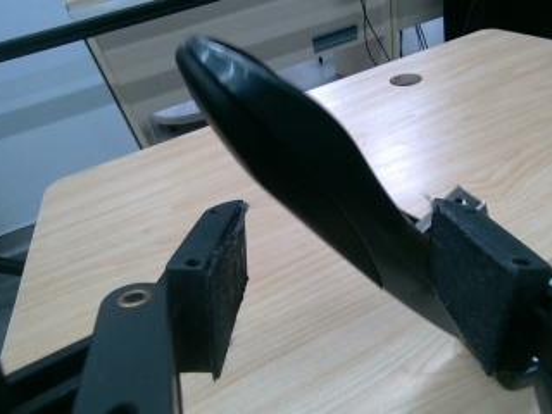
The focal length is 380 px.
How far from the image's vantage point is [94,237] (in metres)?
0.42

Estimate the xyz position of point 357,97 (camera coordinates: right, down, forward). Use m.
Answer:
(0.124, -0.165, 0.557)

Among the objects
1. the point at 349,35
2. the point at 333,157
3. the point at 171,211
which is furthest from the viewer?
the point at 349,35

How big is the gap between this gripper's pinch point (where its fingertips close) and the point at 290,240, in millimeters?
239

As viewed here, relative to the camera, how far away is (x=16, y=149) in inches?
52.19

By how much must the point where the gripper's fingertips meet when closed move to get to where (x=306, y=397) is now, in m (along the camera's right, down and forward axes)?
(0.003, 0.113, 0.122)

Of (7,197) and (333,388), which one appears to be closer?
(333,388)

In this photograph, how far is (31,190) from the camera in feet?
4.63

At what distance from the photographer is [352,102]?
54.7 cm

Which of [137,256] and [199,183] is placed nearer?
[137,256]

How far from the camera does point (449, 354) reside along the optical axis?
0.767ft

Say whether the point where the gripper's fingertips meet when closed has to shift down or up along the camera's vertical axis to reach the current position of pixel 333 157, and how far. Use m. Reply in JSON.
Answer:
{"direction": "up", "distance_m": 0.021}

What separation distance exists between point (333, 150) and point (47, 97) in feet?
4.75

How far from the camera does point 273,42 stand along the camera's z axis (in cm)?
154.9

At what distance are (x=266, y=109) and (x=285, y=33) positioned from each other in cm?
160.5

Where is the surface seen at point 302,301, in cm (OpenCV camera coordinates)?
(2.1, 7.4, 29.4)

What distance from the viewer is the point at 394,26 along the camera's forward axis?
161.5 cm

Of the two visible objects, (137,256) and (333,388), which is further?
(137,256)

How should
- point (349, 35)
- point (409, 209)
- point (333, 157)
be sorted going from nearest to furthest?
point (333, 157) → point (409, 209) → point (349, 35)

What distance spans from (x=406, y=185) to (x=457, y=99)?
0.20 m

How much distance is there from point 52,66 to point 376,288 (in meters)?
1.34

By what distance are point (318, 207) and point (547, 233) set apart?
0.28 metres

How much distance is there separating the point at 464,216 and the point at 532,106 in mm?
455

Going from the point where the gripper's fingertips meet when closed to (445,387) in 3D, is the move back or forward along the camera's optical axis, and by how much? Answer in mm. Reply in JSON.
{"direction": "forward", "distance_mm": 107}

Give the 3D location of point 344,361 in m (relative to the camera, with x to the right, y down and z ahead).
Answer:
(0.046, 0.103, 0.247)

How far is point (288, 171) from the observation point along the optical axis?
0.333 ft

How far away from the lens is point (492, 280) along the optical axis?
0.07m
